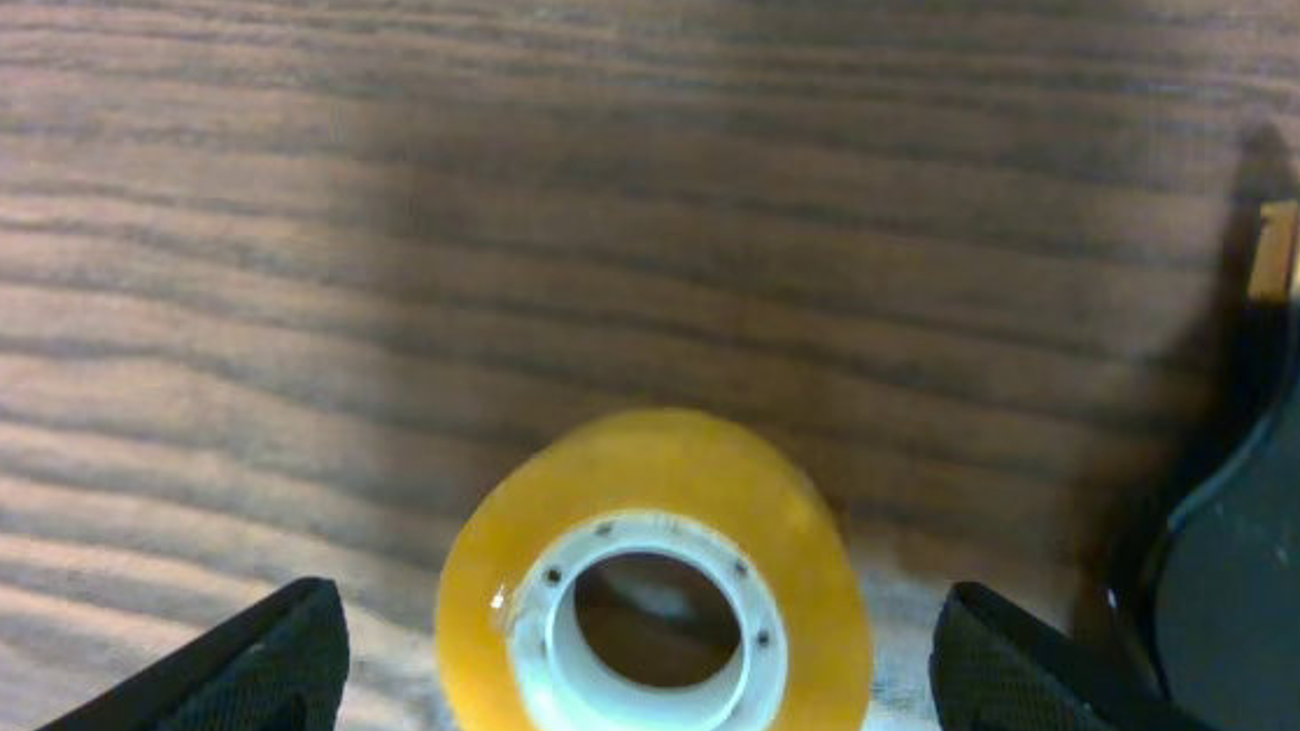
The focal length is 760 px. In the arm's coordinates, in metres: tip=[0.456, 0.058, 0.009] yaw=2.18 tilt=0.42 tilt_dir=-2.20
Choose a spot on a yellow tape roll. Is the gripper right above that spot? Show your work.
Yellow tape roll: pixel (660, 476)
Where the gripper would land: (642, 580)
Gap right in the image ≈ 0.005 m
Gap up in the image ≈ 0.019 m
Image right, in the arm's axes = (cos(yaw), sin(yaw)) = (cos(2.18), sin(2.18)) = (-0.572, 0.820)
Image up, in the arm's axes = (-sin(yaw), cos(yaw)) = (-0.820, -0.572)
Move = gap right × image right + gap up × image up = 0.005 × (-0.572, 0.820) + 0.019 × (-0.820, -0.572) = (-0.018, -0.007) m
New position = tip + move = (0.456, 0.058) + (-0.018, -0.007) = (0.438, 0.051) m
Distance to move = √((-0.018)² + (-0.007)²) = 0.019 m
Lined up (within 0.02 m)? 0.019 < 0.02, so yes
